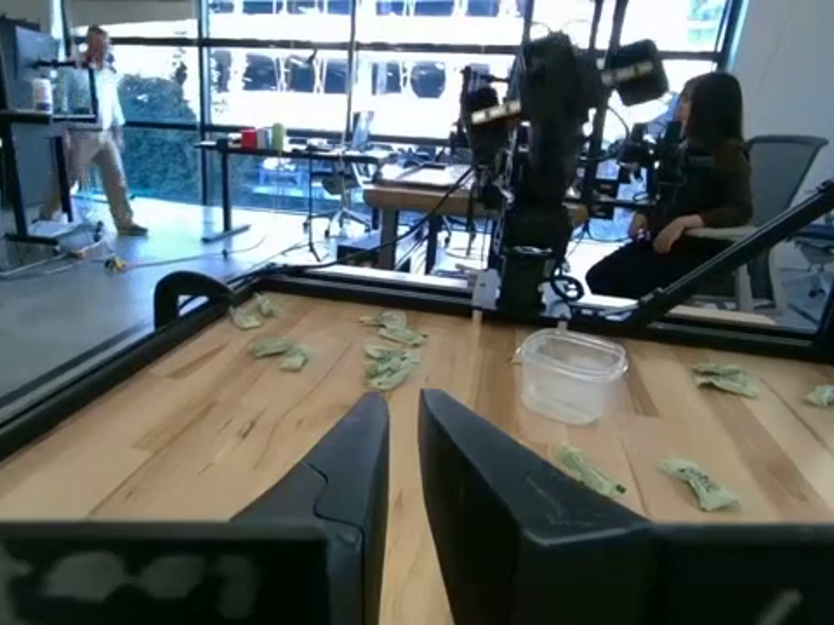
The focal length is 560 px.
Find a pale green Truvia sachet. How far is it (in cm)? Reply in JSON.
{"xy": [683, 469], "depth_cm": 42.9}
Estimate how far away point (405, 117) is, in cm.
392.6
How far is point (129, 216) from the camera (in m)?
4.372
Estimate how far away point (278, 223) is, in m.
4.233
